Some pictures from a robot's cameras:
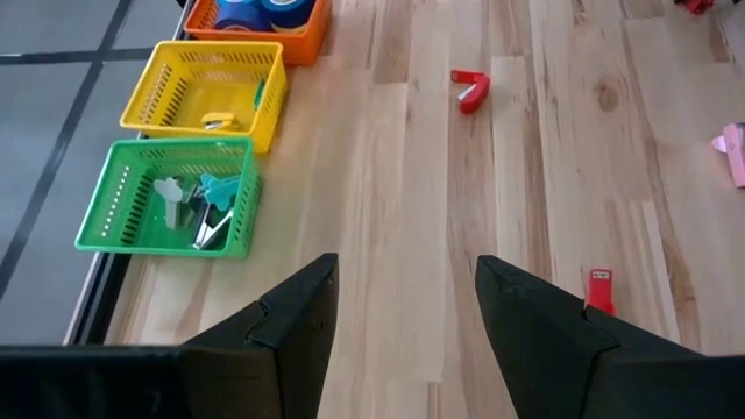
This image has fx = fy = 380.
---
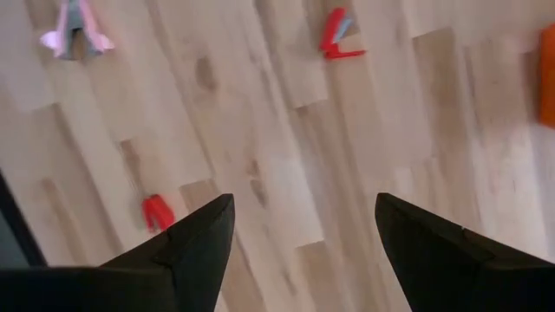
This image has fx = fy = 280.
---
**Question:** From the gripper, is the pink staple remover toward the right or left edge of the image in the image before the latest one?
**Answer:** right

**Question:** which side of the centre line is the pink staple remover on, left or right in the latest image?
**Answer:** left

